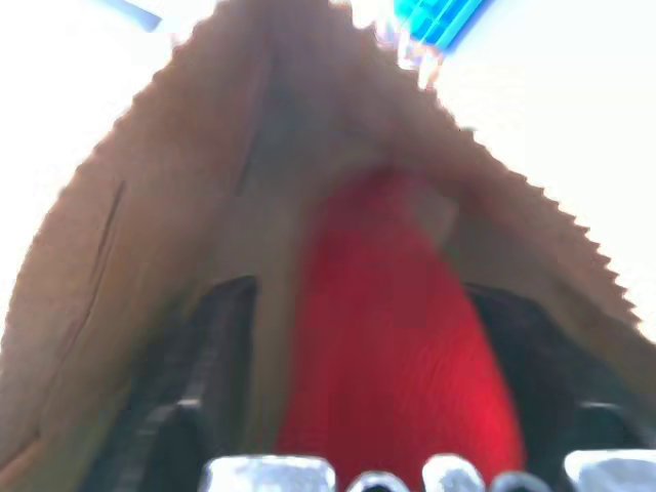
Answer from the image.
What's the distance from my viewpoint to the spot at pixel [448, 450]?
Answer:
About 6.2 centimeters.
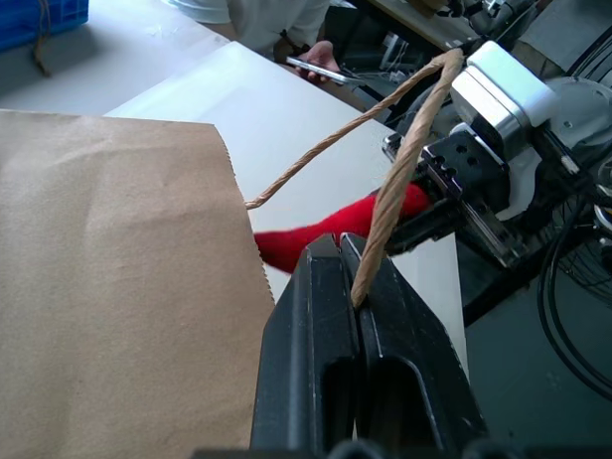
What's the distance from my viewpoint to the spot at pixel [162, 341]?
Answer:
About 11.2 centimeters.
